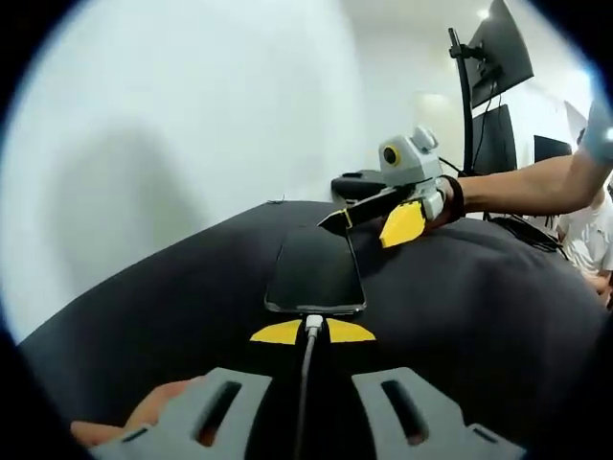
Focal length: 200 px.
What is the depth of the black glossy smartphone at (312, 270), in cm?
18.1
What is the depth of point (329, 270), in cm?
17.8
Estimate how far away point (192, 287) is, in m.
0.158
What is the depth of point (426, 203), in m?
0.169
